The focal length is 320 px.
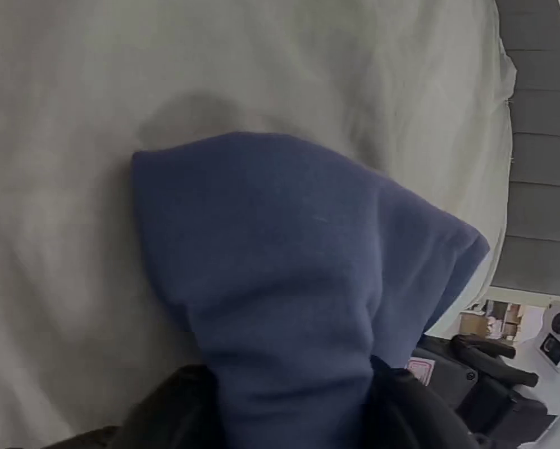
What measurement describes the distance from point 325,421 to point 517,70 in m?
1.163

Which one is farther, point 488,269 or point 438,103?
point 488,269

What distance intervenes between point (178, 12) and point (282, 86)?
4.4cm

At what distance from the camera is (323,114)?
12.1cm

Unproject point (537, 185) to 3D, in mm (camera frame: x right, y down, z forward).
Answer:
(761, -116, 734)

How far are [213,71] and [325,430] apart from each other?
0.104 metres

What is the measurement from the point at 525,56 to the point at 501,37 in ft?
0.365

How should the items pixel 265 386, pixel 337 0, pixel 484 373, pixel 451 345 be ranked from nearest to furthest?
pixel 265 386 < pixel 337 0 < pixel 484 373 < pixel 451 345

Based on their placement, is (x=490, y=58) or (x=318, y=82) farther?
(x=490, y=58)

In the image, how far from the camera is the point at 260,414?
0.077 m

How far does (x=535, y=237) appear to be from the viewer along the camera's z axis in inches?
28.86

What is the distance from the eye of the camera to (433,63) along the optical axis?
0.227m

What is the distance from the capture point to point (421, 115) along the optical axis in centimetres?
21.0

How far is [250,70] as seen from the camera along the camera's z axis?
0.297 ft

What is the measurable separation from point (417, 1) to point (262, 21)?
0.179 meters

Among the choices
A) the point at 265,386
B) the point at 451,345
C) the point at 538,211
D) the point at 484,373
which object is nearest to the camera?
the point at 265,386

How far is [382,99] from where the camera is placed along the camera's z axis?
0.156 metres

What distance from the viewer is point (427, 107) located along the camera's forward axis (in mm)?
220

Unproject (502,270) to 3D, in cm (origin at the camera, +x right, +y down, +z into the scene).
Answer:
(66.0, 13.8, 79.0)

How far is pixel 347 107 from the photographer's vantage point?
0.133m

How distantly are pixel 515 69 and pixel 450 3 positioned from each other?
74.4 centimetres

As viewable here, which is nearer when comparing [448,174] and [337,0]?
[337,0]

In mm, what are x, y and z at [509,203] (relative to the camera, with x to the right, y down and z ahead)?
(684, -64, 787)
